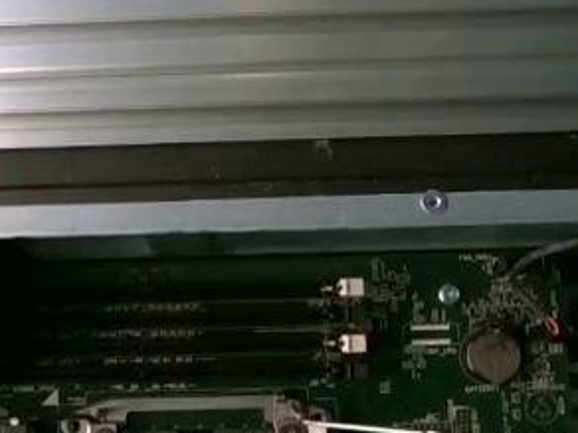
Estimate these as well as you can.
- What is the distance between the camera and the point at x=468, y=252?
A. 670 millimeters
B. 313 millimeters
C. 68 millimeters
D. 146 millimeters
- B
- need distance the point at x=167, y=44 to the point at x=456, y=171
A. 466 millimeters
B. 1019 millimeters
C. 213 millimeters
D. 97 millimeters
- C
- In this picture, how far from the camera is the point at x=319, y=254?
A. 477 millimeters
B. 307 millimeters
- B
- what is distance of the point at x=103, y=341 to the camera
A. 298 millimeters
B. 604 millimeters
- A
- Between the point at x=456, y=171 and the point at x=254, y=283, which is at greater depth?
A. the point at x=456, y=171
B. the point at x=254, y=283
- B
